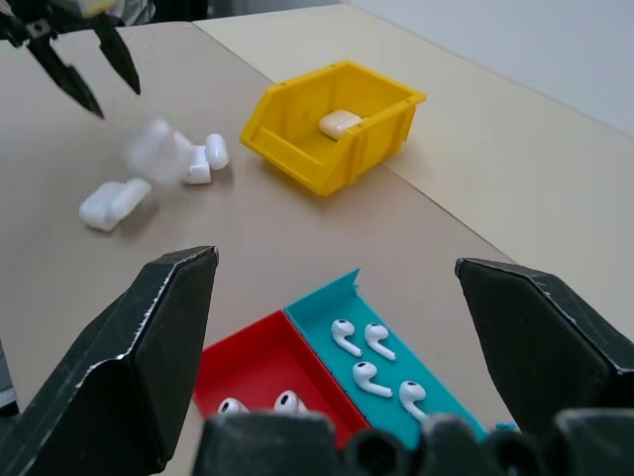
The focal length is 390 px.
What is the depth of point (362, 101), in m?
0.474
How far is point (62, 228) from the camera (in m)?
0.334
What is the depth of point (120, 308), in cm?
6.4
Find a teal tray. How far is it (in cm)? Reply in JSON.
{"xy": [335, 301], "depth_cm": 30.4}
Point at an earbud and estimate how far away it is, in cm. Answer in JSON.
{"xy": [364, 371], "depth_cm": 25.7}
